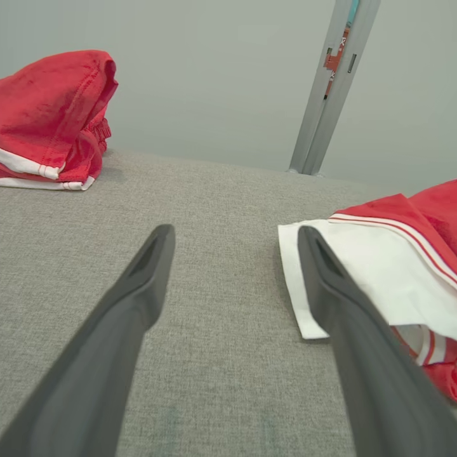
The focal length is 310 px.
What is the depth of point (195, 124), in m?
0.68
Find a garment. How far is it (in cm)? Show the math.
Position in the image: (36, 148)
Opposite edges: (17, 186), (26, 66)
Apparent size = √((26 − 17)² + (186 − 66)²) = 120 px
Real size ≈ 11.1 cm
Depth = focal length × real size / apparent size = 310 × 11.1 / 120 = 28.7 cm
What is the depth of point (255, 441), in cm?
15.1
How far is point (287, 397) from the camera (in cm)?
16.9
